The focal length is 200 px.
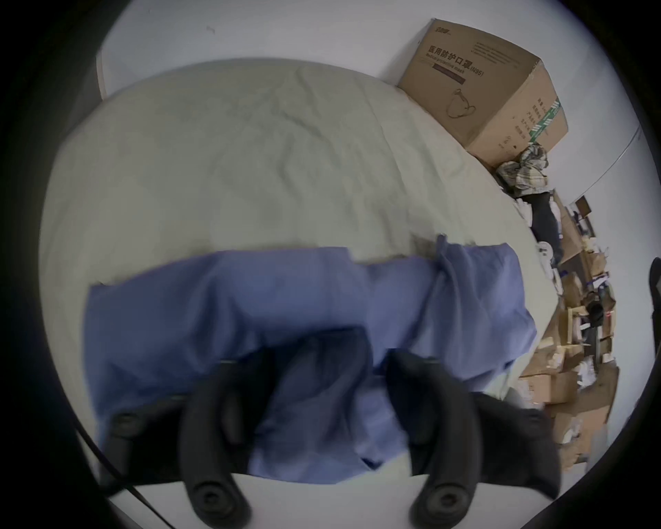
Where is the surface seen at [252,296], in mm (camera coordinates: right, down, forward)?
(-48, 19, 111)

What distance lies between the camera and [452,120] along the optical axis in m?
0.496

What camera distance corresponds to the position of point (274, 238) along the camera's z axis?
0.465 feet

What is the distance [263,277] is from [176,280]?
6.2 centimetres

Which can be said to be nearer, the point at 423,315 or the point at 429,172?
the point at 423,315

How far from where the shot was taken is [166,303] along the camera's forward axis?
0.095 meters

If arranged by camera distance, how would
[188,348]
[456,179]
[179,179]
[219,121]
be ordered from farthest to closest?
[456,179]
[219,121]
[179,179]
[188,348]

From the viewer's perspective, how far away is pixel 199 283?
0.105 m

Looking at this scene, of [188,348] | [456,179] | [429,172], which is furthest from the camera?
[456,179]

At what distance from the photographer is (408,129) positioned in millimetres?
340

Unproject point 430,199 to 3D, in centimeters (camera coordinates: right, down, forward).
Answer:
(13.2, -8.8, 22.9)

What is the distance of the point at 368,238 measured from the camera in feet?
0.548

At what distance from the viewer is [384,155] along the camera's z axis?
24.2 centimetres

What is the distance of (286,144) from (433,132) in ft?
1.496

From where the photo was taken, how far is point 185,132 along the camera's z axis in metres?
0.165

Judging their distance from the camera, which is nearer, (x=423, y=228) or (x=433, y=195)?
(x=423, y=228)

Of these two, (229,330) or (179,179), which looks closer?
(229,330)

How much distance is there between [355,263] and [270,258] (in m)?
0.065

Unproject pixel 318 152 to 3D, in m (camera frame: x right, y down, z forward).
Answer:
(-0.014, -0.129, 0.201)

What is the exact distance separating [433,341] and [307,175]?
19.4 centimetres

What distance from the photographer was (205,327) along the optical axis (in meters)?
0.101

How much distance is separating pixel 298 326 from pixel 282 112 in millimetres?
292

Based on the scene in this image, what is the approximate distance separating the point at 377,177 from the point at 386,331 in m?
0.170
